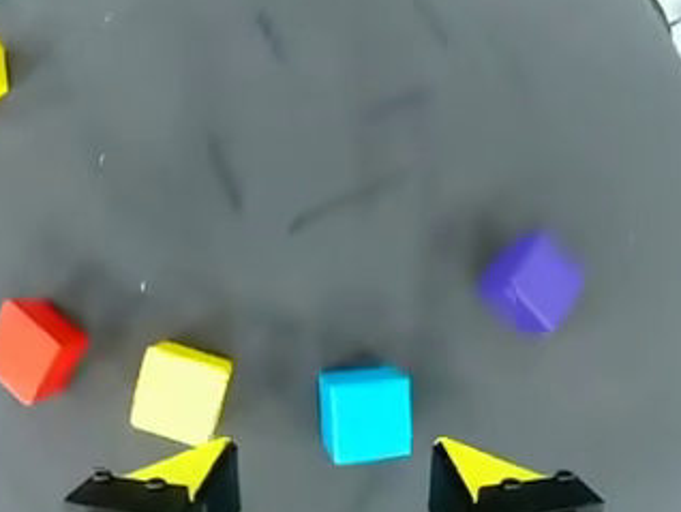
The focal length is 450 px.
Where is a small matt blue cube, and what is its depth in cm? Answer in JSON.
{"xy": [367, 403], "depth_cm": 15.6}
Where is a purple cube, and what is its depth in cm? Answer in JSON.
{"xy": [534, 281], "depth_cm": 17.3}
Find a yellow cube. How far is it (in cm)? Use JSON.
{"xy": [180, 384], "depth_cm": 14.4}
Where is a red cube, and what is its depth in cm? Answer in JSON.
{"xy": [33, 350], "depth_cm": 13.5}
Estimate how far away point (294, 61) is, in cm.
19.1
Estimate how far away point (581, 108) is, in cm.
21.9
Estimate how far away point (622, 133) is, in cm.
22.4
